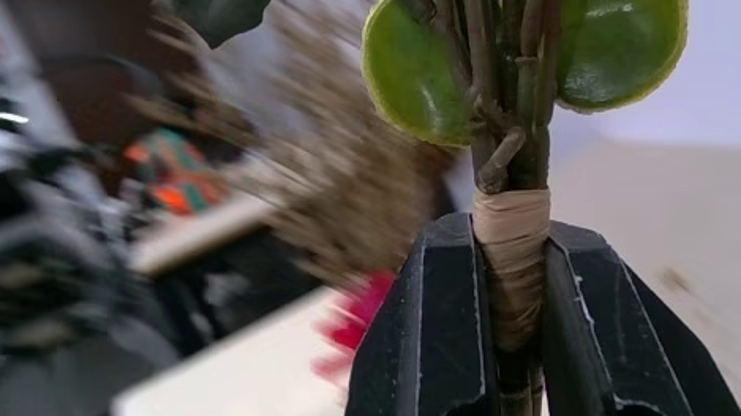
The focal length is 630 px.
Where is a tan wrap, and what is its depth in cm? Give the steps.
Position in the image: (509, 220)
Edge pixels: (511, 192), (511, 350)
Apparent size = 350 − 192 = 158 px
Physical size ≈ 2.2 cm
Depth = focal length × physical size ÷ apparent size = 630 × 2.2 ÷ 158 = 8.8 cm
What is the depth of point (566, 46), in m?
0.086
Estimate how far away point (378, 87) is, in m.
0.095
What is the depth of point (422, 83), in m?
0.091
